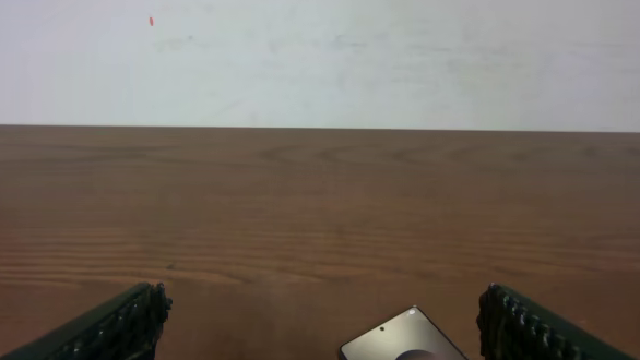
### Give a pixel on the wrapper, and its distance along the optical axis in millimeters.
This photo doesn't show any wrapper.

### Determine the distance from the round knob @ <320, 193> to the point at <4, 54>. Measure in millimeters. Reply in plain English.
I can't tell, because I don't see any round knob.

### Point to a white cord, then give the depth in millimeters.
The camera can't see the white cord from here.

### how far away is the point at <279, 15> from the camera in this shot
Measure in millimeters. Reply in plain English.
The point at <279, 15> has a depth from the camera of 523mm.

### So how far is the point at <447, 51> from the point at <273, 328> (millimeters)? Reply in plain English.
The point at <447, 51> and the point at <273, 328> sit about 498mm from each other.

